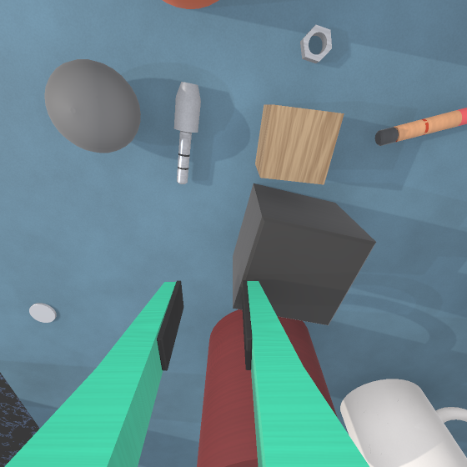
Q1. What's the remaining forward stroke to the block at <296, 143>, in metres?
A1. 0.022 metres.

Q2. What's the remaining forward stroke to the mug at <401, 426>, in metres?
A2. 0.027 metres.

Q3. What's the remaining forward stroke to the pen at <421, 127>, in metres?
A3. 0.046 metres.

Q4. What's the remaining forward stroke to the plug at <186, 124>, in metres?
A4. 0.041 metres.

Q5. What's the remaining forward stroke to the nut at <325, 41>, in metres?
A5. 0.047 metres.

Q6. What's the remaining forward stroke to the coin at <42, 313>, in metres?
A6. 0.061 metres.

